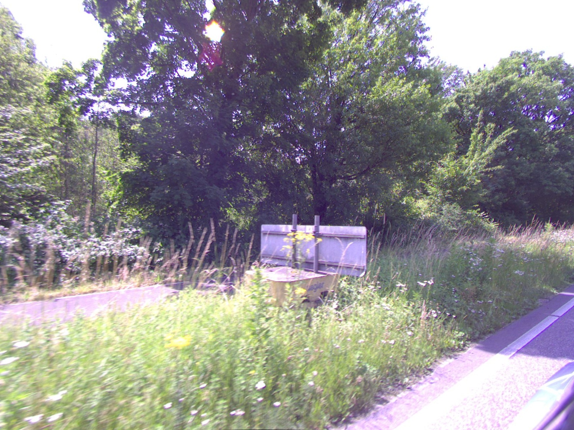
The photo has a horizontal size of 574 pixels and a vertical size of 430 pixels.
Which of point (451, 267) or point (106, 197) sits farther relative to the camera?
point (106, 197)

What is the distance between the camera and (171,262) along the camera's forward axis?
990cm

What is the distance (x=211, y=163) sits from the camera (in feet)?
37.9

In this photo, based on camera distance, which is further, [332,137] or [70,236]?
[332,137]

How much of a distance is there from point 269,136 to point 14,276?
883 cm

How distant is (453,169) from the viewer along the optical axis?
922 inches

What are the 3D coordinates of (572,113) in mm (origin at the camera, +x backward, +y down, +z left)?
(-32556, -8554, -24809)

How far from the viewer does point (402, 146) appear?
14.4 m

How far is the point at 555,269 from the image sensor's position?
8609mm

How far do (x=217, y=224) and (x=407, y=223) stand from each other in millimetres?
13055

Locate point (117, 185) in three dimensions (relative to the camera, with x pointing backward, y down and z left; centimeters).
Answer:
(-1268, -105, 620)

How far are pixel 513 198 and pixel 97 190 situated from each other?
30685 mm

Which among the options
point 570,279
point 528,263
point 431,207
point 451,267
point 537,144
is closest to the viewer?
point 451,267

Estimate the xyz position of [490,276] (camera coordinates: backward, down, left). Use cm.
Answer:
(-695, 111, -380)

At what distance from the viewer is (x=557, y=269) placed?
28.0 feet

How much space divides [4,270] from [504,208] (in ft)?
107

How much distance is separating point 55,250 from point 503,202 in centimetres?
2919

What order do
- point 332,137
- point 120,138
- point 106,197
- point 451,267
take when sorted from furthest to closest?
1. point 332,137
2. point 106,197
3. point 120,138
4. point 451,267

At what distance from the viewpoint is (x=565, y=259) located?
8985 mm

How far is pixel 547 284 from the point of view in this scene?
7.62m

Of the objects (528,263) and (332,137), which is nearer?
(528,263)

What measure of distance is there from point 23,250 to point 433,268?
859 cm

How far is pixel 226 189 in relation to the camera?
37.3 ft
